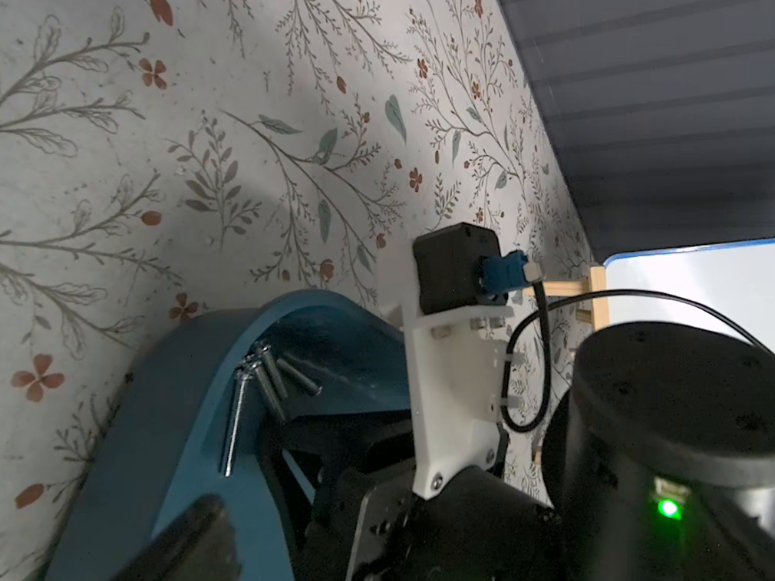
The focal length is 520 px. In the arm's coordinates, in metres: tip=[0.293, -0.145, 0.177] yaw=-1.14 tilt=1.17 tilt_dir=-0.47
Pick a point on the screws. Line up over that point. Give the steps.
Screws: pixel (261, 375)
Going straight down, the gripper lands at: (32, 427)
Gap right in the image ≈ 0.088 m
Gap up in the image ≈ 0.006 m
Image right, in the arm's axes = (cos(yaw), sin(yaw)) = (cos(-1.14), sin(-1.14)) = (0.418, -0.909)
Image up, in the arm's axes = (-sin(yaw), cos(yaw)) = (0.909, 0.418)
Move = gap right × image right + gap up × image up = 0.088 × (0.418, -0.909) + 0.006 × (0.909, 0.418) = (0.042, -0.077) m
New position = tip + move = (0.293, -0.145) + (0.042, -0.077) = (0.335, -0.222) m
Distance to move = √(0.042² + (-0.077)²) = 0.088 m
Lined up before the move (within 0.02 m)? 0.088 ≥ 0.02, so no
